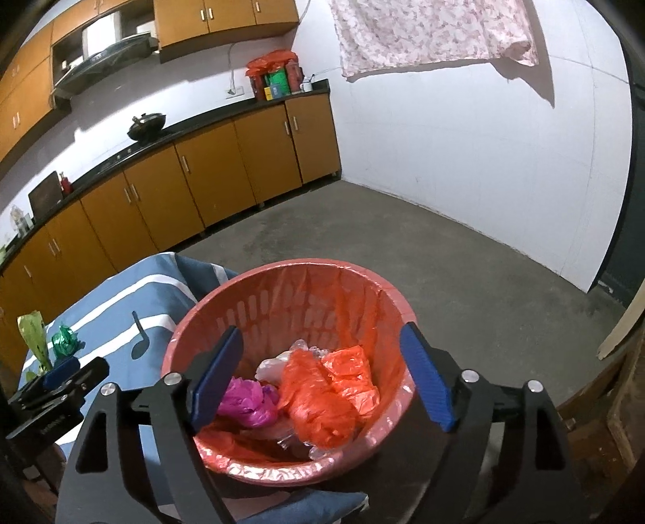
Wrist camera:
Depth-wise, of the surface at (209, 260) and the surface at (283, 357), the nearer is the surface at (283, 357).
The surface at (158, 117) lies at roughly 120.4 centimetres from the camera.
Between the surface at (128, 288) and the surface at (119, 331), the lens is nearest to the surface at (119, 331).
